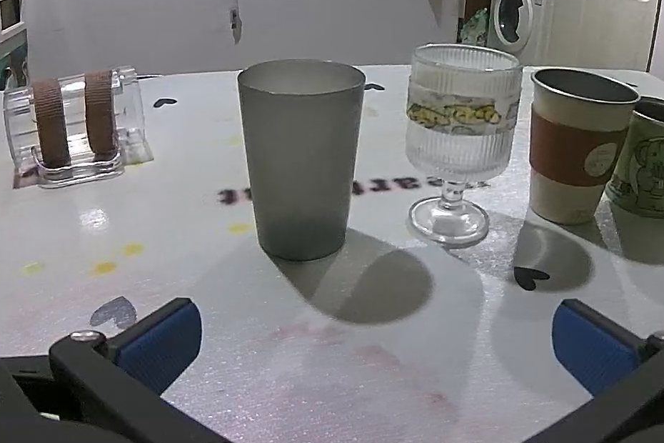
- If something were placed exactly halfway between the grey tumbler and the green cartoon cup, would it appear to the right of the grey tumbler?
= yes
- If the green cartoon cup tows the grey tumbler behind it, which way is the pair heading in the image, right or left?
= right
